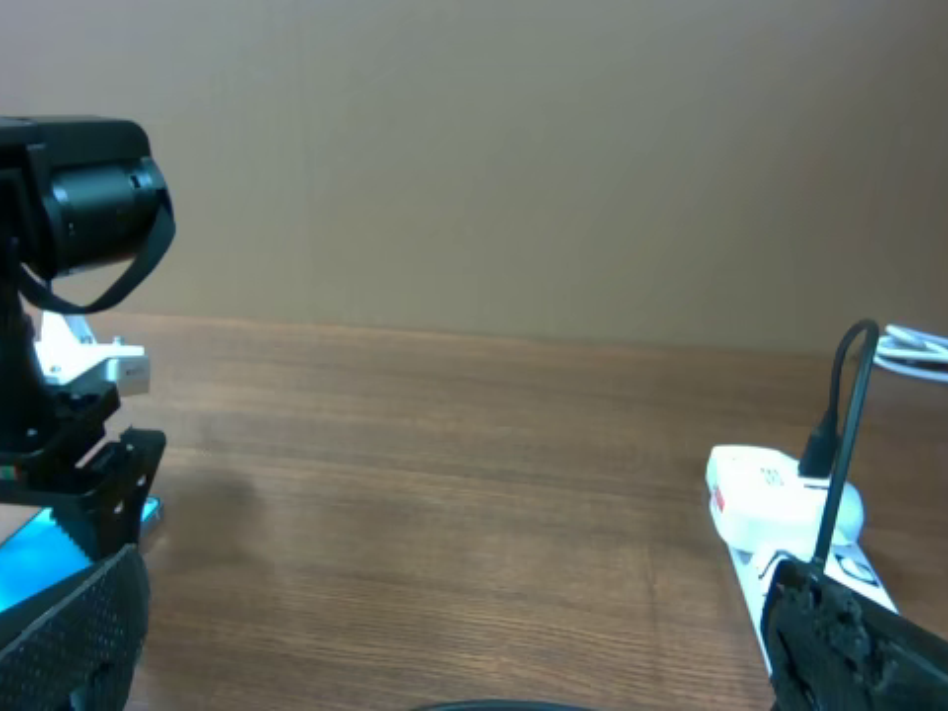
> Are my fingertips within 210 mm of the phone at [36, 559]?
no
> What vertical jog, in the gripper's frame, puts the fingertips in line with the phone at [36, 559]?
down 169 mm
